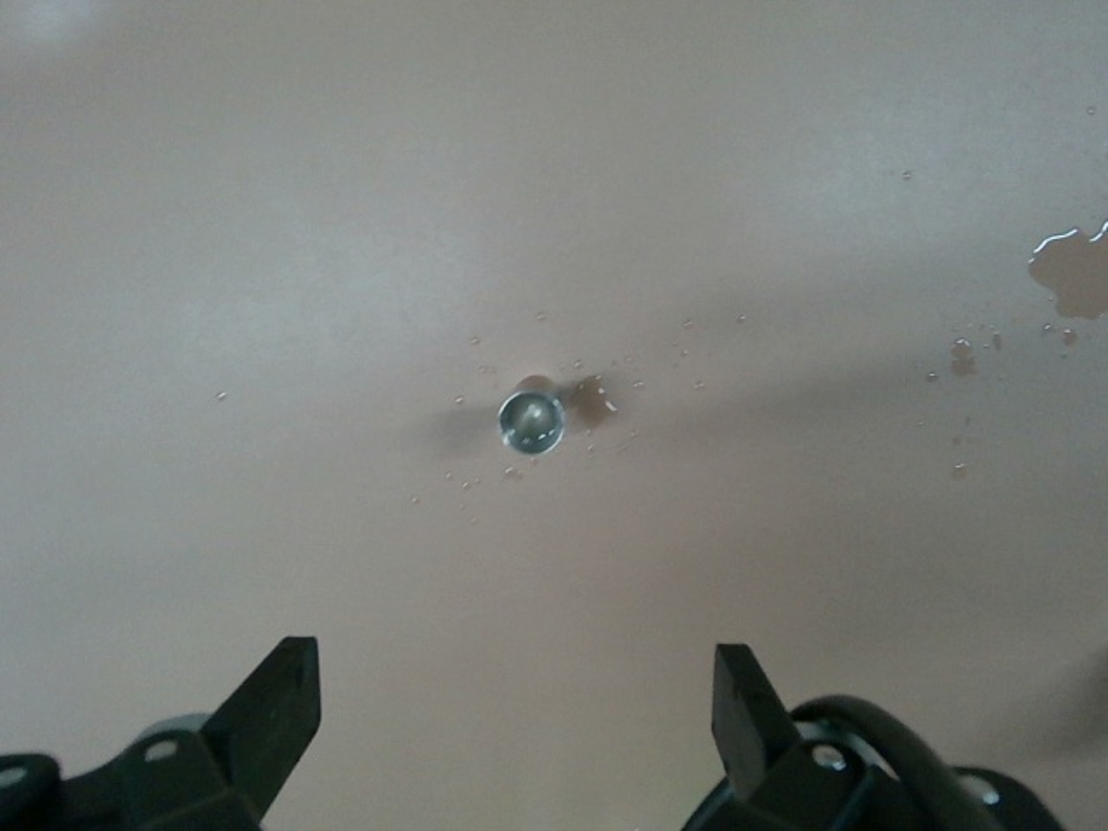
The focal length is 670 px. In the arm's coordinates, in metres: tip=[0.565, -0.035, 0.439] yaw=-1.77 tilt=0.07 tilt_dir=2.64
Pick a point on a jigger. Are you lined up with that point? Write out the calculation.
Jigger: at (532, 418)
Spot straight below the gripper: (554, 439)
Error right in the picture ~ -0.016 m
Error up in the picture ~ 0.015 m
Picture right, in the arm's axes = (cos(yaw), sin(yaw)) = (cos(-1.77), sin(-1.77)) = (-0.198, -0.980)
Picture up, in the arm's axes = (-sin(yaw), cos(yaw)) = (0.980, -0.198)
Move = error right * picture right + error up * picture up = -0.016 * (-0.198, -0.980) + 0.015 * (0.980, -0.198) = (0.018, 0.013) m
Goal = tip + move = (0.565, -0.035) + (0.018, 0.013) = (0.583, -0.022) m
Length of the move = sqrt(0.018**2 + 0.013**2) = 0.022 m
Lined up (within 0.02 m)? 0.022 >= 0.02, so no
